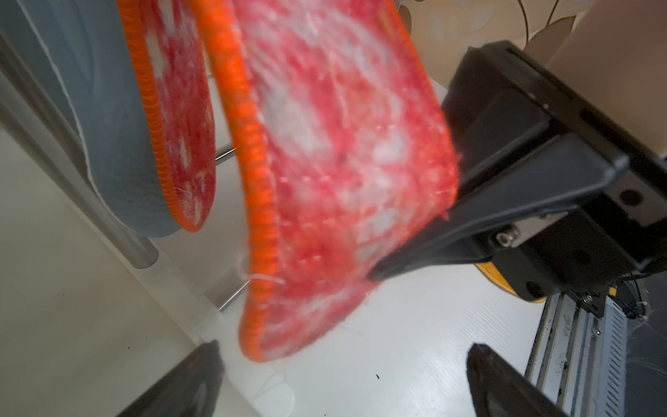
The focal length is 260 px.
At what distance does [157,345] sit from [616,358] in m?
0.64

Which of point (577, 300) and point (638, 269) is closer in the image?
point (638, 269)

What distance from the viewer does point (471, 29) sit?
0.69 m

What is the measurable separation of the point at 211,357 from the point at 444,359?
32.5 cm

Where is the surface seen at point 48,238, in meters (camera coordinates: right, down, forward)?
(-0.314, 0.031, 0.299)

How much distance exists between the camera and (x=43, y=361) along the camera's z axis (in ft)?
0.80

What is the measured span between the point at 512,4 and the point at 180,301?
893mm

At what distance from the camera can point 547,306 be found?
0.41 metres

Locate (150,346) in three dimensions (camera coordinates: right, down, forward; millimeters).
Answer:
(-183, 130, 265)

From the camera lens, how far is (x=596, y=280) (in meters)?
0.10

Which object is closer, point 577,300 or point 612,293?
point 577,300

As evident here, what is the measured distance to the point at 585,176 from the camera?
0.08m

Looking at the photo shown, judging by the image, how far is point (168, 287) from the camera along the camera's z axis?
29.8 cm

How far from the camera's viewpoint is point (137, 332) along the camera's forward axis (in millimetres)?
270

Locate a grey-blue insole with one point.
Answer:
[109, 142]

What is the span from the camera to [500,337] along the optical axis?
35.6 centimetres

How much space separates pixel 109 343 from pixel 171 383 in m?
0.27

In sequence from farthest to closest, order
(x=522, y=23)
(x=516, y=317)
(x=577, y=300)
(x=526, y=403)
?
(x=522, y=23) > (x=577, y=300) > (x=516, y=317) > (x=526, y=403)

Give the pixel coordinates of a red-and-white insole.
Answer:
(336, 162)
